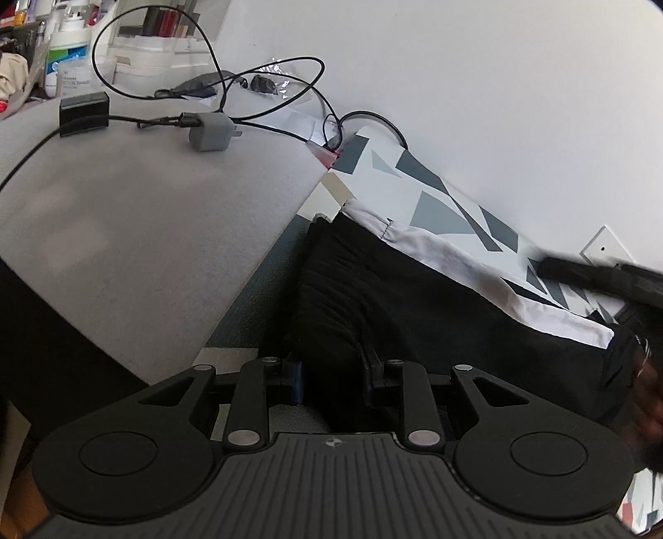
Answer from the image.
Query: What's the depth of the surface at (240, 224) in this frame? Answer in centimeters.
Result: Approx. 20.1 centimetres.
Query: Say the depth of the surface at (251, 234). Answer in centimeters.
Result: Approx. 20.0 centimetres.
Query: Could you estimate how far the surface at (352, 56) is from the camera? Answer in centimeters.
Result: Approx. 41.8 centimetres.
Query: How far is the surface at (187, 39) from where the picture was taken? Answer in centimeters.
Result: Approx. 33.3 centimetres.
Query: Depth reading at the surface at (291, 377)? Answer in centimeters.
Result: Approx. 10.0 centimetres.
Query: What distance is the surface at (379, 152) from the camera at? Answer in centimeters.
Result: Approx. 43.0 centimetres.
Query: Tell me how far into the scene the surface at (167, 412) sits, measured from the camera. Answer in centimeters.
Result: Approx. 6.5 centimetres.
